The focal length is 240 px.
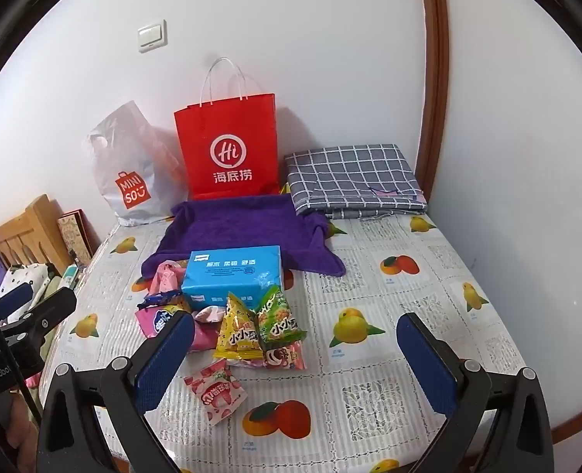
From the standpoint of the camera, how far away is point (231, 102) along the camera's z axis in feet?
1.46

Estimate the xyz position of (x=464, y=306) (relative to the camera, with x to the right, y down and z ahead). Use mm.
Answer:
(304, 121, 322)

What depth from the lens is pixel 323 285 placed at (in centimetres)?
39.9

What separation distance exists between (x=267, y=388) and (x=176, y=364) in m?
0.23

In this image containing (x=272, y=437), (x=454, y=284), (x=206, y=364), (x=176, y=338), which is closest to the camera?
(x=176, y=338)

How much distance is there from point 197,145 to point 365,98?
1.553 ft

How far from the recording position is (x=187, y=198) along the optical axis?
0.60 m

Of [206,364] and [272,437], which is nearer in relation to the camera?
[272,437]

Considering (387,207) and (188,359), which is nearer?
(188,359)

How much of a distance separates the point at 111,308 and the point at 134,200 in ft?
0.96

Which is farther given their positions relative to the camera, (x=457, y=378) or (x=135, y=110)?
(x=135, y=110)

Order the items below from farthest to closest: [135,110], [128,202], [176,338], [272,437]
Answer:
[128,202] > [135,110] > [272,437] > [176,338]

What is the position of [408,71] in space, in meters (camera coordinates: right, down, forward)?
(0.345, -0.494, 0.517)

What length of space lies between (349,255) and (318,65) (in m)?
0.50

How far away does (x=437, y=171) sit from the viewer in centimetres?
65.0

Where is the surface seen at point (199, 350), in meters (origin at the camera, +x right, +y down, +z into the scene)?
(-0.134, 0.166, 0.300)

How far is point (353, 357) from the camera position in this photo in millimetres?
290

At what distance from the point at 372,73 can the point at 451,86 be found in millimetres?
242

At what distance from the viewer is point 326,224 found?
469 millimetres

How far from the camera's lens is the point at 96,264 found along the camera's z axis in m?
0.45

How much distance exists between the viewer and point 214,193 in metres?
0.58

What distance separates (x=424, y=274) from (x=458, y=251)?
31.0cm

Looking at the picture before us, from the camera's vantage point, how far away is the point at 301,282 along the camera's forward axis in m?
0.41
